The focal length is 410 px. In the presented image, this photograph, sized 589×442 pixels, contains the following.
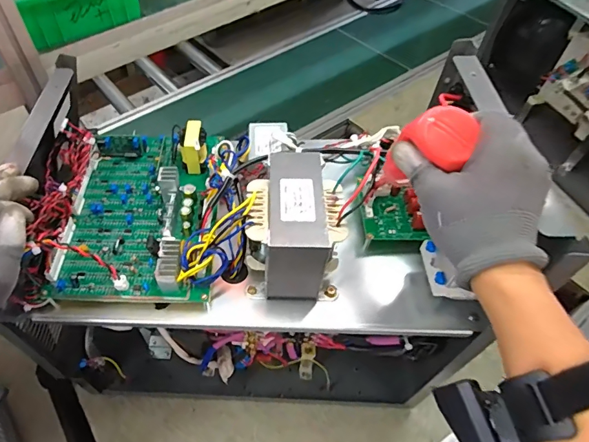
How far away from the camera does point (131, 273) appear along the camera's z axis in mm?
412

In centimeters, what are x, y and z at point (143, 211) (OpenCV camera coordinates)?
(-18.0, -1.1, 46.5)

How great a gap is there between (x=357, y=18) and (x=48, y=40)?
1145mm

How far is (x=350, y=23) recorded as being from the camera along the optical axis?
1.406 m

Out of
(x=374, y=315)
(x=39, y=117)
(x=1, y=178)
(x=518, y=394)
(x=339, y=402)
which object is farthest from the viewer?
(x=339, y=402)

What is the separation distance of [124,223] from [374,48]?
1.110 meters

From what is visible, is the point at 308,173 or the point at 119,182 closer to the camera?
the point at 308,173

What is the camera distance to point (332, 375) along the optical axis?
69.0cm

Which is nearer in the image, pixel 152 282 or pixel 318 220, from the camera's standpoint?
pixel 318 220

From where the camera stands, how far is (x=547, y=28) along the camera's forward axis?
3.273 ft

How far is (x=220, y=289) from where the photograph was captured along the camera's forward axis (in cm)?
43.9

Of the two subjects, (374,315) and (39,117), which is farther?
(374,315)

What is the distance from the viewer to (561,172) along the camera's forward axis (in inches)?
40.05

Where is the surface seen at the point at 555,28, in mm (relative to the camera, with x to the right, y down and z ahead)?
(545, -414, 973)

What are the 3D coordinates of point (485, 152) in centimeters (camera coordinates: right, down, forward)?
(12.7, -4.7, 30.6)

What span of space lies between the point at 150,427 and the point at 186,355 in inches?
6.02

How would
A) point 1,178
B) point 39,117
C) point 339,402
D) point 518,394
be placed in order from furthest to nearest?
point 339,402 > point 39,117 > point 1,178 > point 518,394

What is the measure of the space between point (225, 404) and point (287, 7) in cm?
128.7

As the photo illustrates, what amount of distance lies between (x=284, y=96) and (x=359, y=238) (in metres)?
0.769

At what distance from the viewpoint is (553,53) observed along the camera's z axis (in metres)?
1.017

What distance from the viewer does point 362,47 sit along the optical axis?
132.3cm

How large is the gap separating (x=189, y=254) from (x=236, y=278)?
67 millimetres

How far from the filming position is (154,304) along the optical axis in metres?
0.416
